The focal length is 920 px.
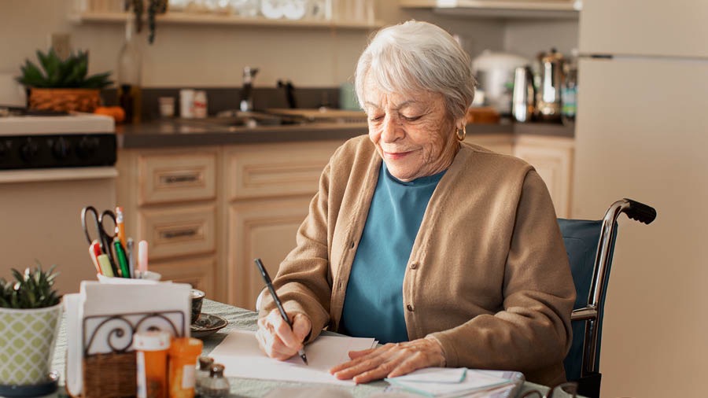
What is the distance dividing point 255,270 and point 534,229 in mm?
1875

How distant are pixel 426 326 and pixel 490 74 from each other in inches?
113

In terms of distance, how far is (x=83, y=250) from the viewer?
3004mm

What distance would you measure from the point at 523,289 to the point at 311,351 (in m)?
0.37

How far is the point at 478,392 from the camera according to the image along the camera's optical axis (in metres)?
1.20

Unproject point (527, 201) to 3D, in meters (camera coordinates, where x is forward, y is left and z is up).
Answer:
(1.57, -0.30, 0.00)

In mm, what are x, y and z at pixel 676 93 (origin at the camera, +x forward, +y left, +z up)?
(2859, -1003, 327)

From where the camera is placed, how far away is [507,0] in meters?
4.08

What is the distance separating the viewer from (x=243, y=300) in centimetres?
328

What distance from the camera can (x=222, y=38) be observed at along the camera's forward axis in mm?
3893

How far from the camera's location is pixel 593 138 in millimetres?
3098

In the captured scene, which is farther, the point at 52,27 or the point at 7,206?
the point at 52,27

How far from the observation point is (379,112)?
5.39ft

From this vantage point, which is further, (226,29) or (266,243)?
(226,29)

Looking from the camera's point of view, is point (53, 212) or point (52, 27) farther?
point (52, 27)

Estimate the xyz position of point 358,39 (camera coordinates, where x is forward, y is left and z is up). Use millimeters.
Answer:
(4258, -20, 739)

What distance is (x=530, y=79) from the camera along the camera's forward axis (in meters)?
3.89

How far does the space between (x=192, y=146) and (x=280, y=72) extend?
1.10m

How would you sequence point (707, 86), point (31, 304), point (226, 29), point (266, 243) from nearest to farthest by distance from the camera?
point (31, 304) → point (707, 86) → point (266, 243) → point (226, 29)

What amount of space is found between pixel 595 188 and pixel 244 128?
1.21 metres

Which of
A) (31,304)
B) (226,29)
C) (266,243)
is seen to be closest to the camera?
(31,304)

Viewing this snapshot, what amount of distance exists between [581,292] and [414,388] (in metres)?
0.72

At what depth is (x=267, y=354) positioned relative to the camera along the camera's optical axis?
4.47 ft
